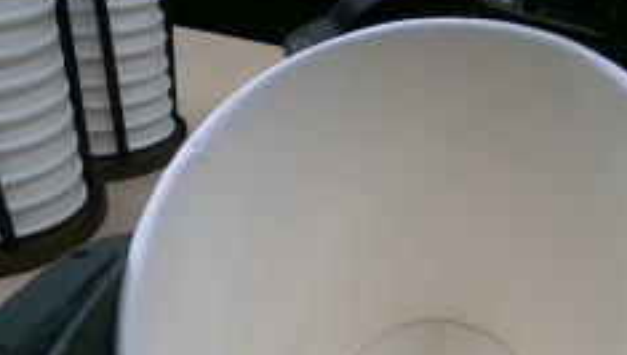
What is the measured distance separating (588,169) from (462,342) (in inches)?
2.52

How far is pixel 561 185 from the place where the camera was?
0.09 metres

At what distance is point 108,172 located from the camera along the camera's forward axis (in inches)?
14.08

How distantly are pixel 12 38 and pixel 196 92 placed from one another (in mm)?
237

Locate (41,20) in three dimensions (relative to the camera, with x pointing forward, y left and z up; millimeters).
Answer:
(268, 120, 69)

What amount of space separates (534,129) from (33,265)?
0.27 m

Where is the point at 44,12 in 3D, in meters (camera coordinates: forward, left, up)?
(0.267, 0.118, 0.072)

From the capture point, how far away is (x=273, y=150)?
0.09 metres

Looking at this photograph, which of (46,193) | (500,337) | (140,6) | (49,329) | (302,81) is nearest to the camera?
(49,329)

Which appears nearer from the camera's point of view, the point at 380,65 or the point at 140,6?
the point at 380,65

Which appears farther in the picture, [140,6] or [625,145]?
[140,6]

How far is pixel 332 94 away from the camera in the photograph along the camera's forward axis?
0.302 ft

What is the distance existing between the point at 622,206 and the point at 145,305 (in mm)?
67

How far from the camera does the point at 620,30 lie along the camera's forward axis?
0.13 metres

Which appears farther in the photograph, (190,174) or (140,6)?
(140,6)

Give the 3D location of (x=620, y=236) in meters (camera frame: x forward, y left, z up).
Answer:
(0.078, -0.043, -0.008)

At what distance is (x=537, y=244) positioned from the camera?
95mm

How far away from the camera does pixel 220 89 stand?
49.7cm

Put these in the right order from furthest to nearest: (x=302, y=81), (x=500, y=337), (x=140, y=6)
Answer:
(x=140, y=6) → (x=500, y=337) → (x=302, y=81)

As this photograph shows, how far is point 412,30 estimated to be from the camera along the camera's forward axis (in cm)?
8.8

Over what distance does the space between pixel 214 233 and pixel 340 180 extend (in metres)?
0.02

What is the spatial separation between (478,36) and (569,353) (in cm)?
5.6

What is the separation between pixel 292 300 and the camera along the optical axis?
11.0 cm
